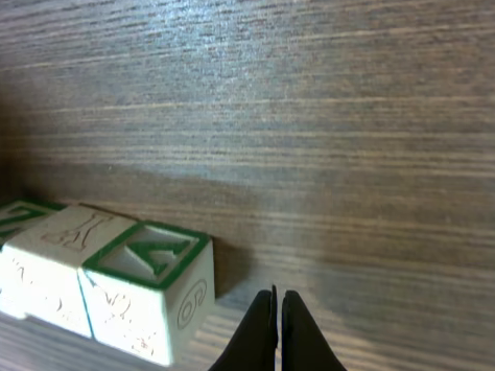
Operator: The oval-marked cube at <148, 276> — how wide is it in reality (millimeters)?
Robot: 43
